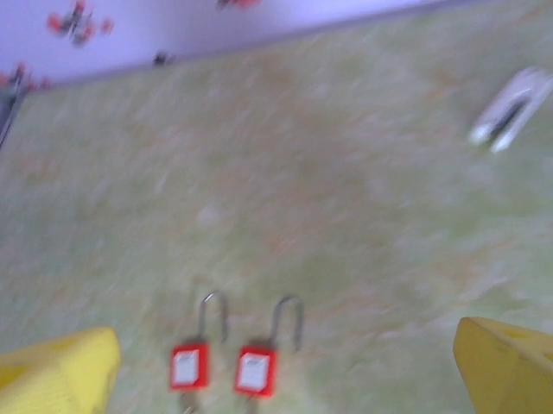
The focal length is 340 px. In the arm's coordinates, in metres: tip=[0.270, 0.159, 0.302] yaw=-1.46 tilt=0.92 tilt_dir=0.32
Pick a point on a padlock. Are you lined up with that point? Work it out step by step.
Padlock: at (256, 368)
Where the gripper would land if lowered straight down: (364, 362)
Offset right in the image ≈ -0.110 m
Offset up in the image ≈ -0.003 m
Image right, in the arm's axes = (cos(yaw), sin(yaw)) = (cos(-1.46), sin(-1.46)) = (0.111, -0.994)
Image up, in the arm's axes = (-sin(yaw), cos(yaw)) = (0.994, 0.111)
Move = offset right × image right + offset up × image up = -0.110 × (0.111, -0.994) + (-0.003) × (0.994, 0.111) = (-0.015, 0.109) m
New position = tip + move = (0.270, 0.159) + (-0.015, 0.109) = (0.255, 0.268) m
Distance to move = √((-0.015)² + 0.109²) = 0.110 m
Lined up (within 0.02 m)? 0.110 ≥ 0.02, so no
